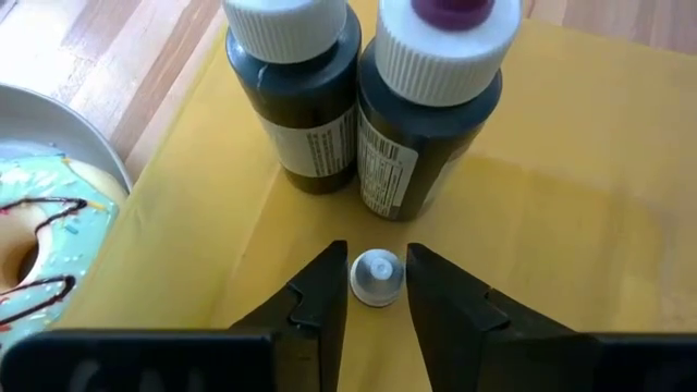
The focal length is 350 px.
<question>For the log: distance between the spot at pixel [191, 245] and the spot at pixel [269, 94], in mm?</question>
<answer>~90 mm</answer>
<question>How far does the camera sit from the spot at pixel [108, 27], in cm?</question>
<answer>Maybe 18.9 cm.</answer>
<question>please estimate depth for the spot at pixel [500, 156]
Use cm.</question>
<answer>Roughly 16.2 cm.</answer>
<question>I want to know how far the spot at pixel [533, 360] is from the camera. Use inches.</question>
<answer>About 1.9 in.</answer>
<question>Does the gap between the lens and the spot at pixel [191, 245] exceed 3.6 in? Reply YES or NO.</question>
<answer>YES</answer>
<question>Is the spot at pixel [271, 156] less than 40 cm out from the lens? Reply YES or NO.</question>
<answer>YES</answer>
